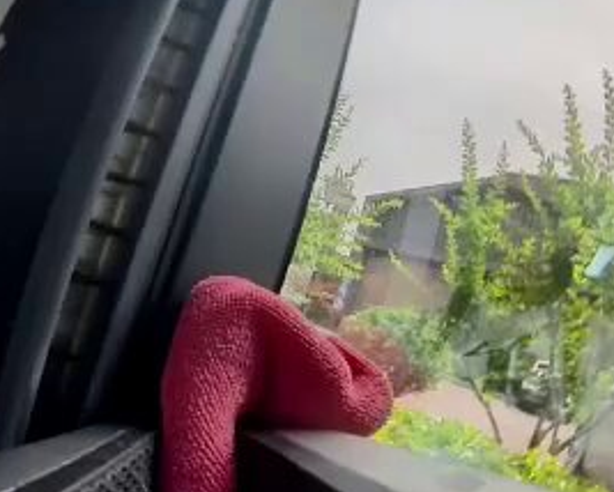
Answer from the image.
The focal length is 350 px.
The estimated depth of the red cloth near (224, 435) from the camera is 8 cm.
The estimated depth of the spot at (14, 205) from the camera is 8 cm.
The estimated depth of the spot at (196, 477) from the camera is 8 cm.
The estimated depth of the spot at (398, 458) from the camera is 7 cm.
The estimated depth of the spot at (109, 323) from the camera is 8 cm.
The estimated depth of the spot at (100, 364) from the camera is 8 cm.
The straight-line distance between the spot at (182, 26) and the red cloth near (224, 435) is 11 cm.
